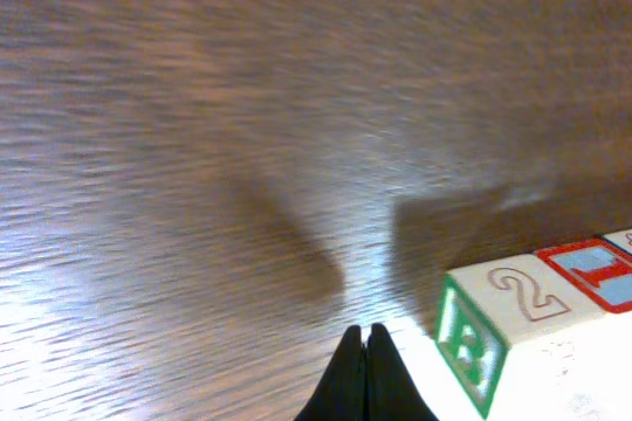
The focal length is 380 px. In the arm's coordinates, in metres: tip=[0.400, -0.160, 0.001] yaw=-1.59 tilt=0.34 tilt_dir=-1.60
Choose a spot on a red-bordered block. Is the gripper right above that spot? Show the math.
Red-bordered block: pixel (619, 282)
Where the gripper would land: (352, 316)
Offset right in the image ≈ 0.071 m
Offset up in the image ≈ 0.009 m
Image right, in the arm's axes = (cos(yaw), sin(yaw)) = (cos(-1.59), sin(-1.59)) = (-0.019, -1.000)
Image up, in the arm's axes = (-sin(yaw), cos(yaw)) = (1.000, -0.019)
Move = offset right · image right + offset up · image up = 0.071 · (-0.019, -1.000) + 0.009 · (1.000, -0.019) = (0.008, -0.071) m
Target = tip + move = (0.400, -0.160) + (0.008, -0.071) = (0.408, -0.231) m
Distance to move = √(0.008² + (-0.071)²) = 0.071 m
Lined up (within 0.02 m)? 0.071 ≥ 0.02, so no
